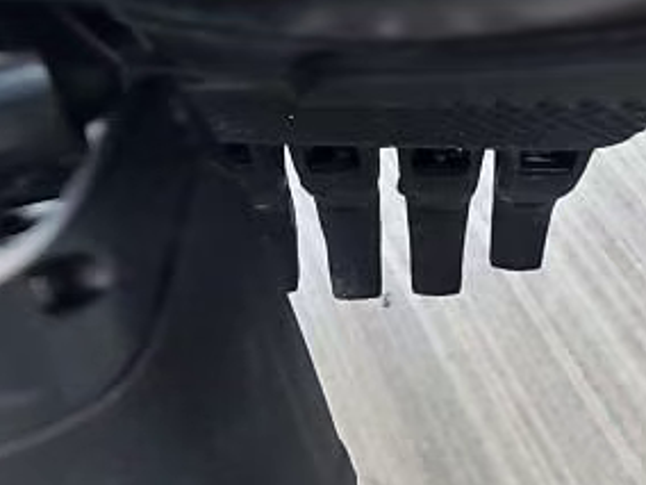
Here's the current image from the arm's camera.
### How far is the spot at (110, 360) from where the picture was taken? Give it in millimetres.
56

### What depth does the camera see the spot at (558, 83) at? Give it in millimetres.
65

### What depth would a depth sensor at the camera report for the spot at (483, 58)? Give it in millimetres.
61

### camera to the spot at (214, 151) distance pls
Give it in millimetres.
67

